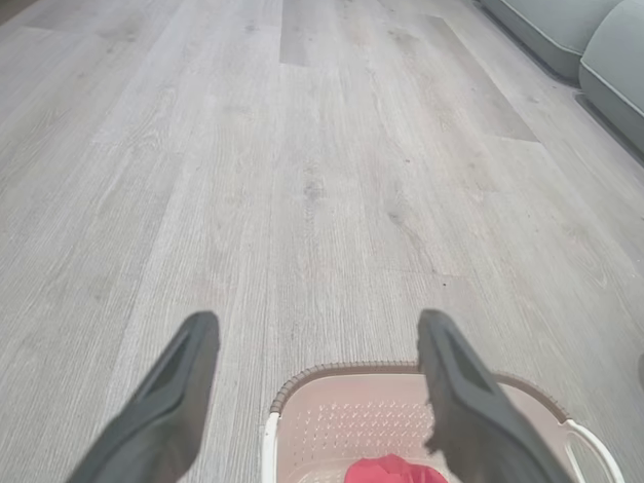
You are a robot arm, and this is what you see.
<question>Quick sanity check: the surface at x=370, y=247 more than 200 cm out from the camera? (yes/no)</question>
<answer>no</answer>
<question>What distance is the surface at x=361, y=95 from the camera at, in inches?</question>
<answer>Somewhere near 58.3 in.</answer>
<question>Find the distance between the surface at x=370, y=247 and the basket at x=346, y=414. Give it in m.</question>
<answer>About 0.428 m apart.</answer>
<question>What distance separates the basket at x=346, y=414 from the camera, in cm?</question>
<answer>Maybe 51.7 cm.</answer>
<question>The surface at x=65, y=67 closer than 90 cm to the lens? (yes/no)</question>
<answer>no</answer>
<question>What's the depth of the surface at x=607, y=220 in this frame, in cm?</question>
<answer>111.9 cm.</answer>
